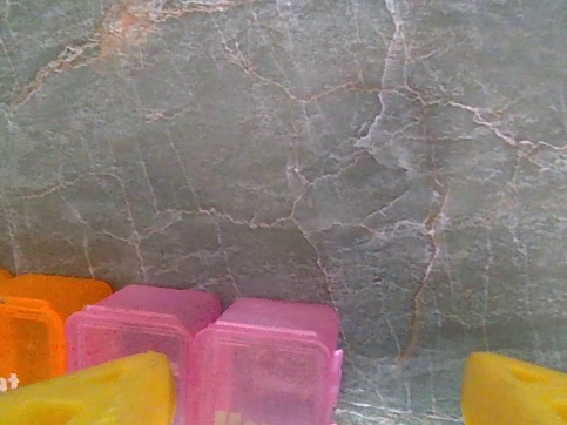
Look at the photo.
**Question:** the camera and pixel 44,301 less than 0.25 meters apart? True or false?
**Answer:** True.

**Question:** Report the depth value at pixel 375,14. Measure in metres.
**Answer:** Approx. 0.097 meters.

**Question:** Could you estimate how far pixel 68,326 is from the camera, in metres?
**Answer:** Approx. 0.098 meters.

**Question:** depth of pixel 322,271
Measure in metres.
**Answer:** Approx. 0.109 meters.

